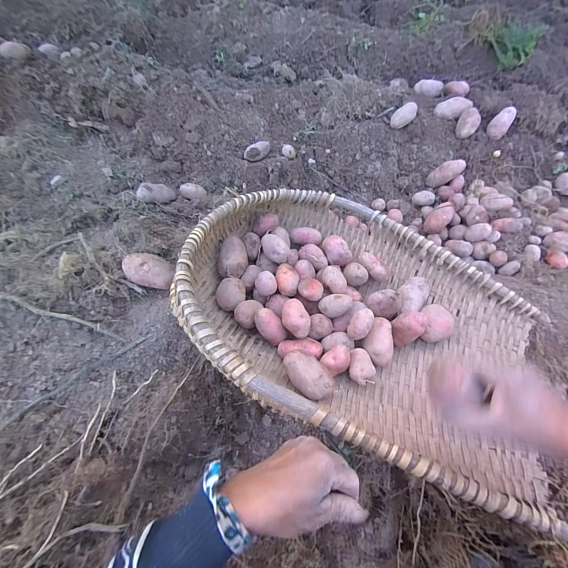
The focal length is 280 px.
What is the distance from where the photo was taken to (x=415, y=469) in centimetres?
28.8

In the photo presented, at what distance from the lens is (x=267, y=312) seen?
0.487 metres

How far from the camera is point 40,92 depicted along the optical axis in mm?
871

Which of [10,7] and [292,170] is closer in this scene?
[292,170]

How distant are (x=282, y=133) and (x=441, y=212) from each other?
528mm

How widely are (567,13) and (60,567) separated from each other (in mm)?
2784

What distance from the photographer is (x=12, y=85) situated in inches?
34.39

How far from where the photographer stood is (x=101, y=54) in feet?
3.048

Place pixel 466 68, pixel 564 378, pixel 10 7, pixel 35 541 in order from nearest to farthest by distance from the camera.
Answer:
pixel 35 541 < pixel 564 378 < pixel 466 68 < pixel 10 7

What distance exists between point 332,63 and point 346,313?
118.7cm

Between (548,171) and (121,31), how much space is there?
171.8cm

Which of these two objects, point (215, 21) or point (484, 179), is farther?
point (215, 21)

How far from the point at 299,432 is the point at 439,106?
105.5cm

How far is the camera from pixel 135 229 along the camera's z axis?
23.66 inches

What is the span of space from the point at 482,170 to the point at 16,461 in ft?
4.215

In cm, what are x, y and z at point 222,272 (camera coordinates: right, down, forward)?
(-11.9, -2.1, 54.3)

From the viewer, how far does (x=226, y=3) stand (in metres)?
1.285

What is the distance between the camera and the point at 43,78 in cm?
87.7

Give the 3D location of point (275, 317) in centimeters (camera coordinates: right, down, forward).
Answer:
(-1.4, 5.9, 49.2)

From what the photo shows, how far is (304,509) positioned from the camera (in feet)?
0.686

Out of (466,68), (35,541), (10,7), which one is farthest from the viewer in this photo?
(10,7)

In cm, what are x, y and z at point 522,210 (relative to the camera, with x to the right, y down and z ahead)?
(67.9, -20.8, 78.0)

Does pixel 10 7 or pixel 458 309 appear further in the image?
pixel 10 7
